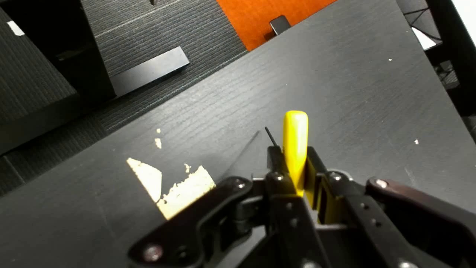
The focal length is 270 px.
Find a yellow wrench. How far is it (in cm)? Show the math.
Location: (296, 130)
Edge pixels: (283, 152), (306, 153)
Apparent span = √((306 − 283)² + (153 − 152)²) = 23 px
Actual span ≈ 1.3 cm
Distance from the camera = focal length × actual span ÷ apparent span = 270 × 1.3 ÷ 23 = 15.3 cm
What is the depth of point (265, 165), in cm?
26.3
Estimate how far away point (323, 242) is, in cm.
8.8
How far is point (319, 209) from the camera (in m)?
0.13
